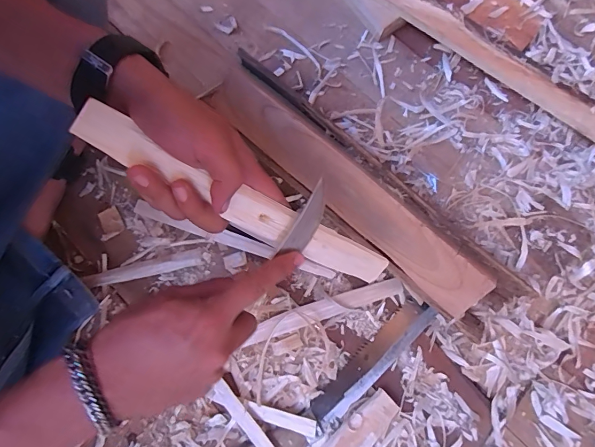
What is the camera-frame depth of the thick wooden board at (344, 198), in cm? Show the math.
Edges: (222, 85), (477, 302)
Actual size across the line of sight ~ 39.3 cm
Size in pixels = sqrt((477 - 222)**2 + (302 - 85)**2) = 335 px
Focal length ~ 400 px
Distance = focal length * actual size / size in pixels = 400 * 39.3 / 335 = 46.9 cm
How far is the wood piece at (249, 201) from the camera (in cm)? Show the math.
Edges: (78, 115), (376, 278)
Actual size across the line of sight ~ 25.4 cm
Size in pixels = sqrt((376 - 78)**2 + (278 - 115)**2) = 340 px
Distance = focal length * actual size / size in pixels = 400 * 25.4 / 340 = 29.9 cm
